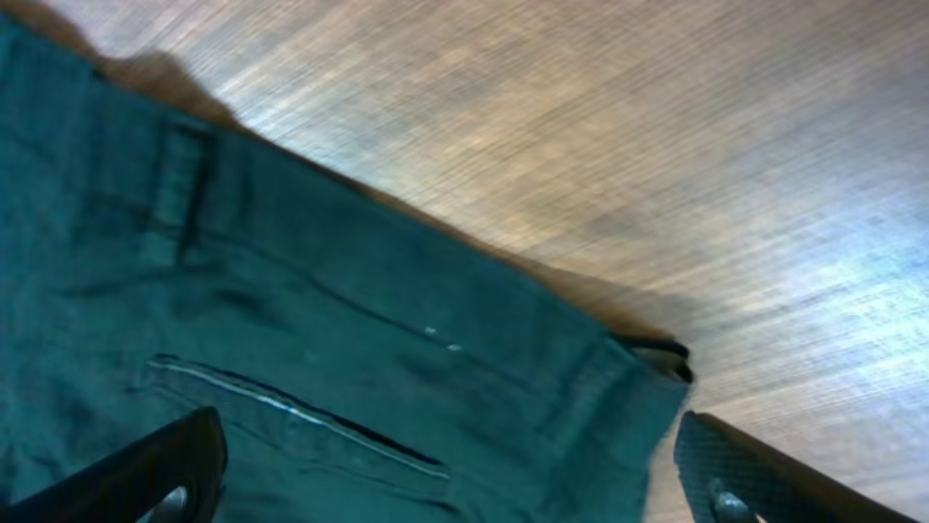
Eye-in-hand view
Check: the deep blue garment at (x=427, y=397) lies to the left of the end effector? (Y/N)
Y.
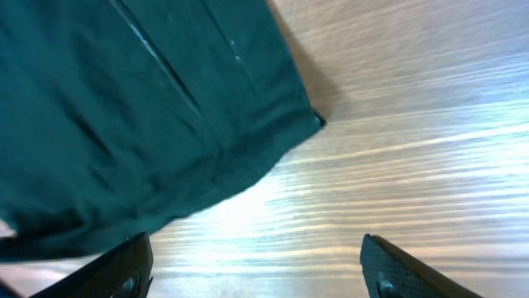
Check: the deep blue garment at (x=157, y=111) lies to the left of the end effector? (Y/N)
Y.
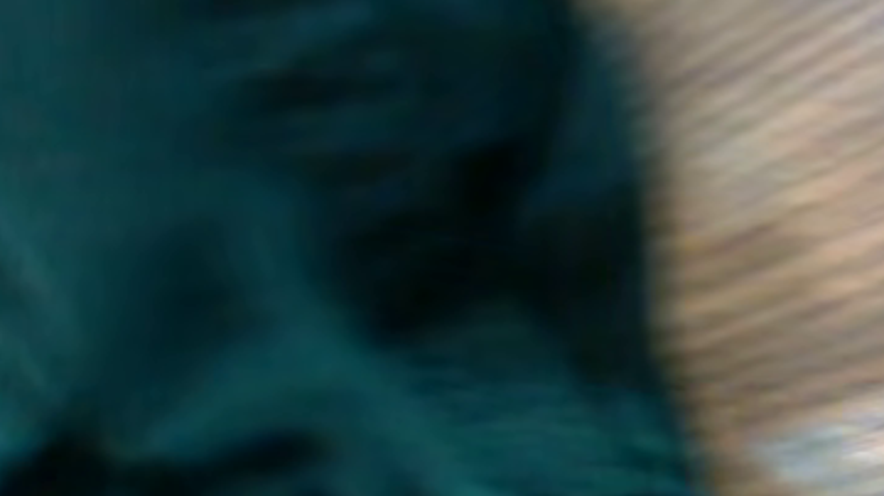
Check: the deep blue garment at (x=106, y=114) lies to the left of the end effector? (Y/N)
Y.
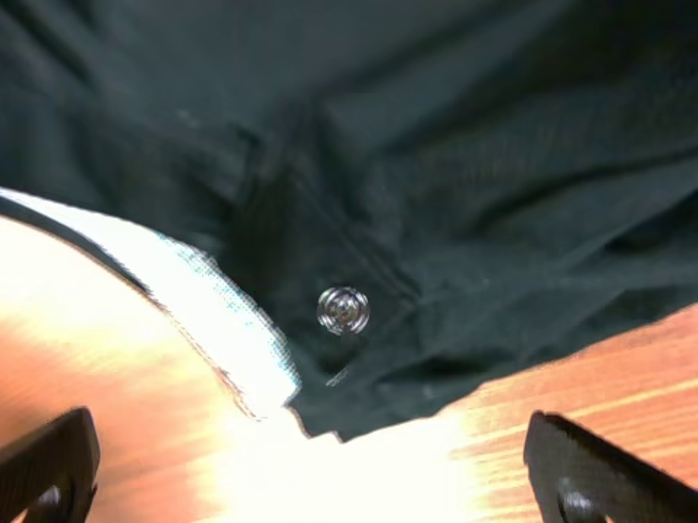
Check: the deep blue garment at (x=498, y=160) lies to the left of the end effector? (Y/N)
N.
